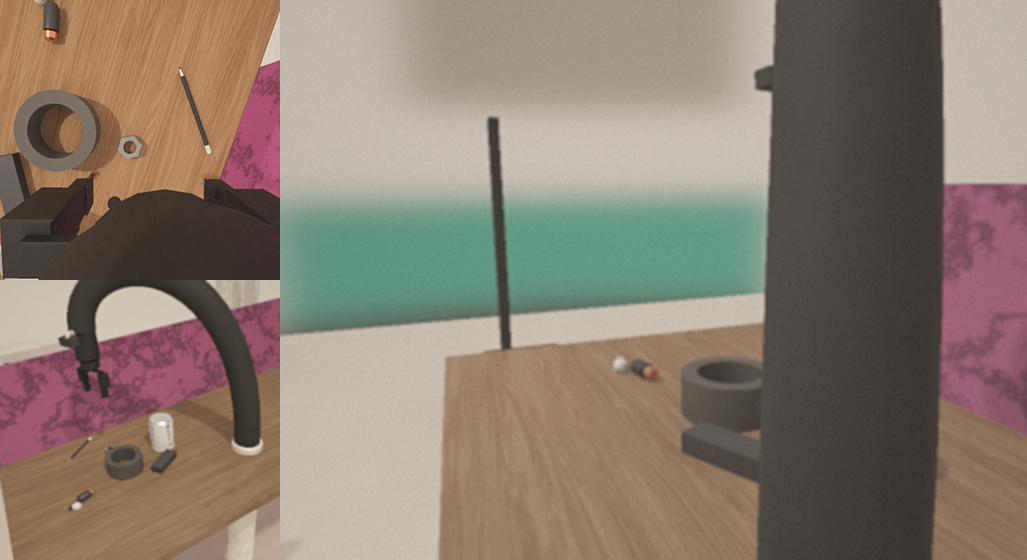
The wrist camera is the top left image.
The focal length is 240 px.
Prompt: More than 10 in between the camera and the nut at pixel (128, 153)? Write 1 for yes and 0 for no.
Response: 1

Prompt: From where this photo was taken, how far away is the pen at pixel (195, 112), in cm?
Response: ~36.3 cm

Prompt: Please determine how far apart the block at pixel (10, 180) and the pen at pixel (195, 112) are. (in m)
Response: ~0.299 m

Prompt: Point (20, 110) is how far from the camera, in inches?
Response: ~12.3 in

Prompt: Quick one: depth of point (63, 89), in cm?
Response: ~35.8 cm

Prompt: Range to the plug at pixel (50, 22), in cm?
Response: ~32.6 cm

